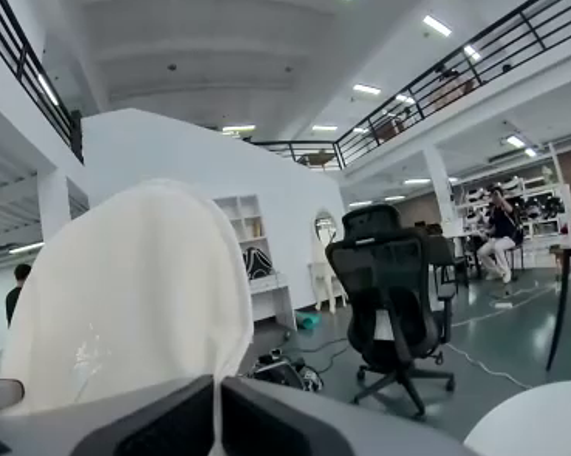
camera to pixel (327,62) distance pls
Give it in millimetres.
Around 5646 mm.
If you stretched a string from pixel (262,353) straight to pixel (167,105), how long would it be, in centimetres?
Somewhere around 678.7 cm.
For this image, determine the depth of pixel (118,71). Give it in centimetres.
400.6 cm.
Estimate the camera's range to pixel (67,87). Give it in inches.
I'd estimate 123.2 in.
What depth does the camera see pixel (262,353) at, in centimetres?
216.6 cm, roughly.
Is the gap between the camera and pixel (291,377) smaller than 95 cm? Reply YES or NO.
NO
